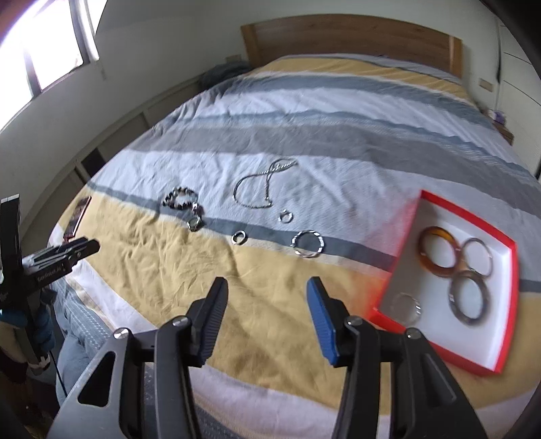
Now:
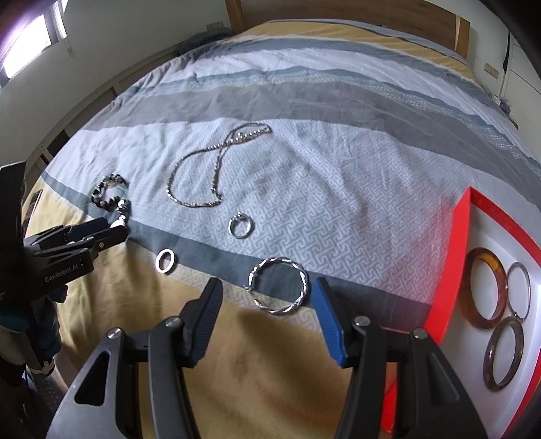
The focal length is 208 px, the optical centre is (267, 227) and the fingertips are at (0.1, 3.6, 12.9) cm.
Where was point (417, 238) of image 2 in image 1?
[386, 221]
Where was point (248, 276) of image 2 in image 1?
[292, 240]
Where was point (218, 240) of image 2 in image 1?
[273, 225]
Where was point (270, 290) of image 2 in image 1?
[304, 245]
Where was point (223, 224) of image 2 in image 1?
[275, 216]
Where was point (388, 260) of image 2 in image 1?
[367, 231]
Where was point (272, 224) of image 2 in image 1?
[303, 215]
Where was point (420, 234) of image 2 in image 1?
[388, 220]
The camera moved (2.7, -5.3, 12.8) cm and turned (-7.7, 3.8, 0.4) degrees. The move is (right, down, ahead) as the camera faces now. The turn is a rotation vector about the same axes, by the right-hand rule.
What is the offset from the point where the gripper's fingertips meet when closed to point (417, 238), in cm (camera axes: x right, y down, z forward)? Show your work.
Same point in image 1: (386, 221)
Lens distortion: too large to triangulate
Depth ≈ 13.7 cm
Right of the camera ≈ 12.2 cm
Down from the camera ≈ 0.9 cm
Offset = (right, down, depth) - fingertips = (12.2, 0.9, 13.7) - (0.1, 3.6, 12.9) = (12.1, -2.7, 0.8) cm
Between the fingers? no
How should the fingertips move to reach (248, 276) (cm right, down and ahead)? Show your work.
Same point in image 1: (292, 240)
Lens distortion: small
Without the rotation = (292, 240) rotated by (7.7, -3.8, -0.4) degrees = (278, 212)
Parallax in y = 212 - 276 = -64 px
Pixels from centre = 212 - 227 = -15 px
Depth = (focal length × move down - pixels from centre × move ahead) / parallax = (208 × (-5.3) - (-15) × 12.8) / (-64) = (-1102.4 - (-192)) / (-64) = -910.4 / (-64) = 14.2 cm
Right of the camera = (x - centre x) × depth / focal length = (248 - 267) × 14.2 / 208 = -1.3 cm
Down from the camera = (y - centre y) × depth / focal length = (276 - 227) × 14.2 / 208 = 3.3 cm
Offset = (right, down, depth) - fingertips = (-1.3, 3.3, 14.2) - (0.1, 3.6, 12.9) = (-1.4, -0.3, 1.3) cm
Between the fingers? maybe
